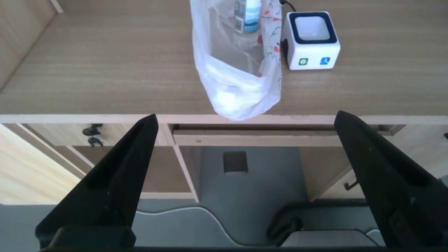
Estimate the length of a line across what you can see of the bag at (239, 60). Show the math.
Actual span ≈ 12.9 cm
Opposite edges: (194, 60), (280, 60)
Apparent span = 280 − 194 = 86 px
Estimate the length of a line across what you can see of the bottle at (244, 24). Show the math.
Actual span ≈ 5.1 cm
Opposite edges: (234, 24), (259, 25)
Apparent span = √((259 − 234)² + (25 − 24)²) = 25 px
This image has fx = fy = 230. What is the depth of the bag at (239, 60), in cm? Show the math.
Distance = focal length × actual span / apparent span = 230 × 12.9 / 86 = 34.5 cm
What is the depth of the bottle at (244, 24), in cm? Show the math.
Distance = focal length × actual span / apparent span = 230 × 5.1 / 25 = 46.9 cm
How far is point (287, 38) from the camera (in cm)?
47.4
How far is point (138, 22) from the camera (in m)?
0.57
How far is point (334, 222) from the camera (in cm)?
100.1
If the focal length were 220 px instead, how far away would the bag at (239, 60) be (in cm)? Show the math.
Distance = focal length × actual span / apparent span = 220 × 12.9 / 86 = 33.0 cm
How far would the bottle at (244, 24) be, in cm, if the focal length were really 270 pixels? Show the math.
Distance = focal length × actual span / apparent span = 270 × 5.1 / 25 = 55.1 cm
